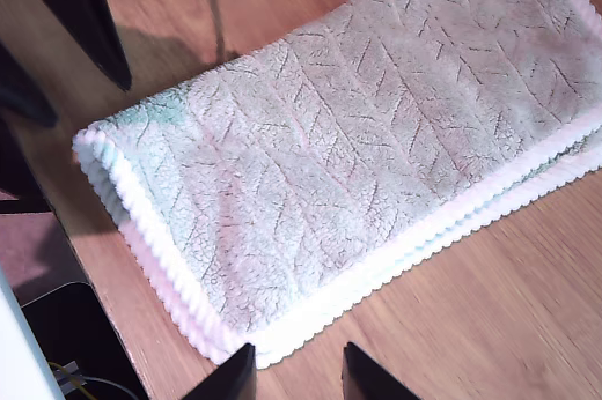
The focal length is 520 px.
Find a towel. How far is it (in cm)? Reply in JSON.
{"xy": [277, 184], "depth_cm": 25.4}
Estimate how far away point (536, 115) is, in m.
0.280
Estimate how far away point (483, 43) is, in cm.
29.6
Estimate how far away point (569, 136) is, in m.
0.276
